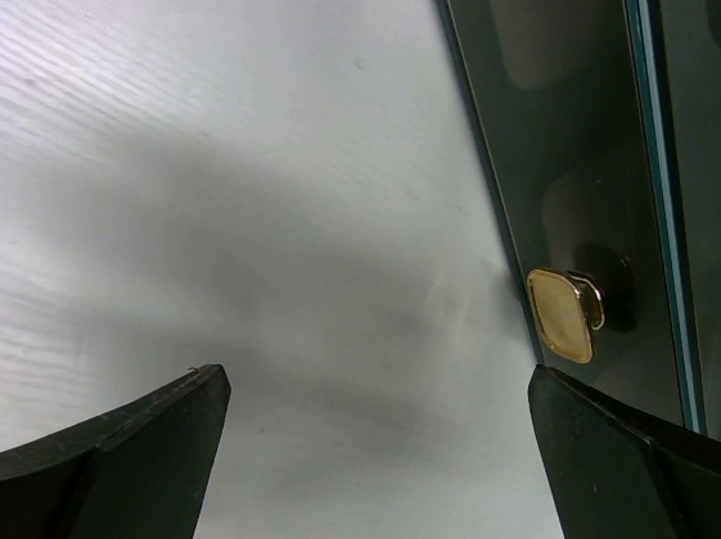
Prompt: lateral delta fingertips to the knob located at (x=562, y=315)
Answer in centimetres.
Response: 7.0 right

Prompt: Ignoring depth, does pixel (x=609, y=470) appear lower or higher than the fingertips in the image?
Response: lower

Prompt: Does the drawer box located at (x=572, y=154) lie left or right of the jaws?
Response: right

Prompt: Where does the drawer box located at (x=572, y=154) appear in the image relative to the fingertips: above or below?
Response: above

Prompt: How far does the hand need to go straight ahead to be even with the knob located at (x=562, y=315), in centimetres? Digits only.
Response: 4.1

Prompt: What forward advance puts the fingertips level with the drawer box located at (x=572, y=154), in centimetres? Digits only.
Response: 6.1

